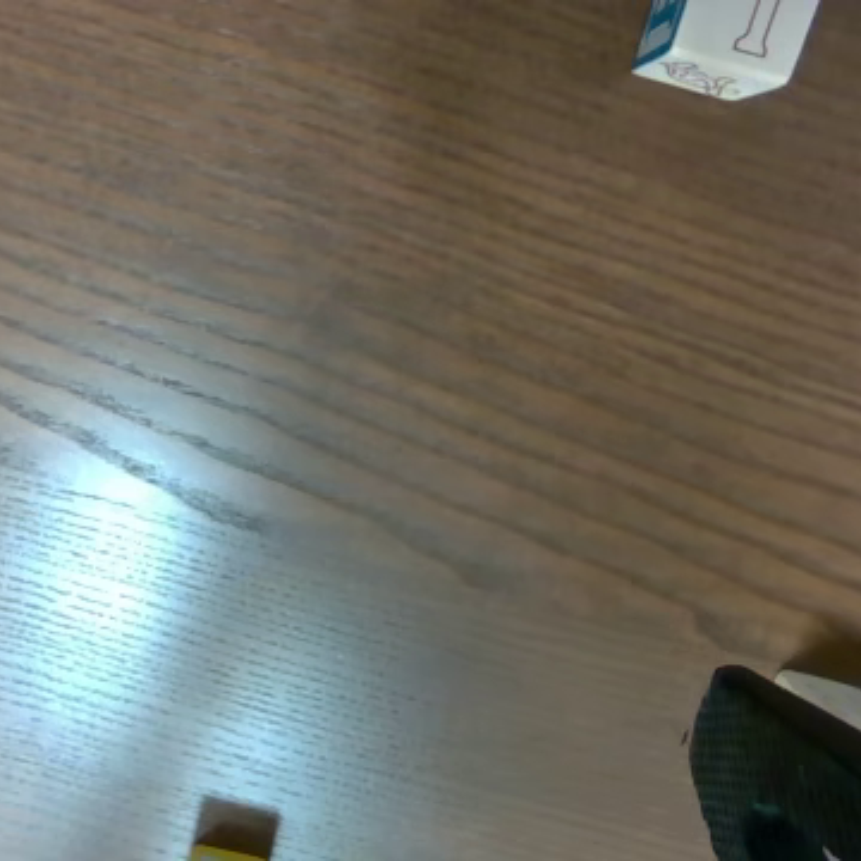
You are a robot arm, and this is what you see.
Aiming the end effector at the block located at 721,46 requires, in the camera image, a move up.
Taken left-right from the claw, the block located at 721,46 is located 9.4 cm to the right.
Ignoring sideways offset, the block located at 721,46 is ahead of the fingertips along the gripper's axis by 13.5 cm.
